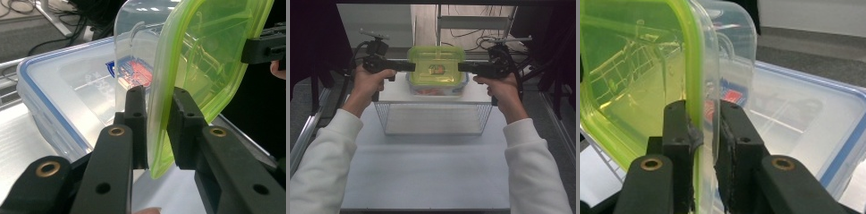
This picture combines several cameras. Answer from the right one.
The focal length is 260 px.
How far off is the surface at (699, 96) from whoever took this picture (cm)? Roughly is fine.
9 centimeters
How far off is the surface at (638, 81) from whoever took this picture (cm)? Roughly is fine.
17 centimeters
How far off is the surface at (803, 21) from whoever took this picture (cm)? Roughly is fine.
157 centimeters
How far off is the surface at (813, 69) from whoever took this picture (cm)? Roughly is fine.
147 centimeters
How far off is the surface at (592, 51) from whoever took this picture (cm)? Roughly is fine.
18 centimeters
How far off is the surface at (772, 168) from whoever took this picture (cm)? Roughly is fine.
7 centimeters
